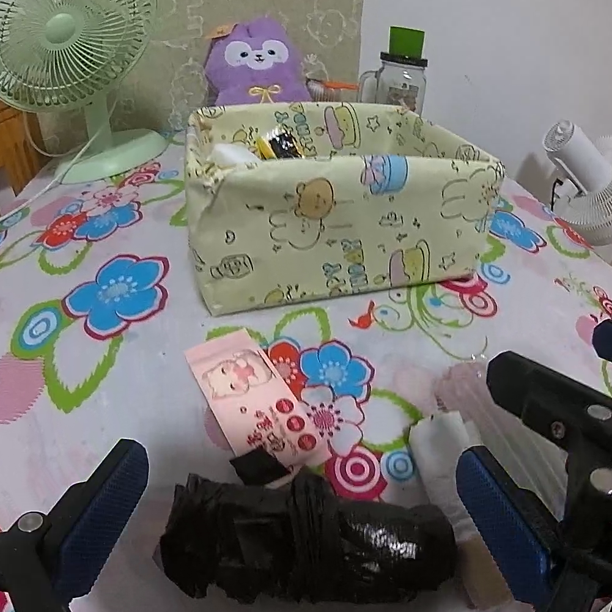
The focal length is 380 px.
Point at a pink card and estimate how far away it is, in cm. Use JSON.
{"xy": [252, 404], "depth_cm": 18.0}
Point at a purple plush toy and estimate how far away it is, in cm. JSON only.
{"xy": [252, 65], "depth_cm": 41.5}
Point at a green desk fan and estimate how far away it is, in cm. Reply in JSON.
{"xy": [52, 62], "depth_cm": 25.2}
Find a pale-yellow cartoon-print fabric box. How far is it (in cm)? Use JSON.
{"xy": [388, 200], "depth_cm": 19.3}
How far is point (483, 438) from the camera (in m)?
0.178
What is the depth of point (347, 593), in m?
0.111
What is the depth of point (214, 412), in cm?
17.7
